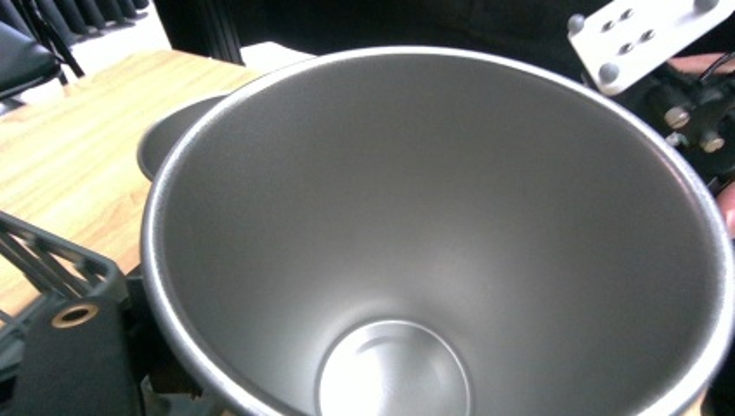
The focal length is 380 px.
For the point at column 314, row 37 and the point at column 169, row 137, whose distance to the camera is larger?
The point at column 314, row 37
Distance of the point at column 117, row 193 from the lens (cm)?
26.3 cm
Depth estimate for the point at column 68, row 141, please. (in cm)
30.4 cm
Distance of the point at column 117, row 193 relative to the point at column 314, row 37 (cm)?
113.5 cm
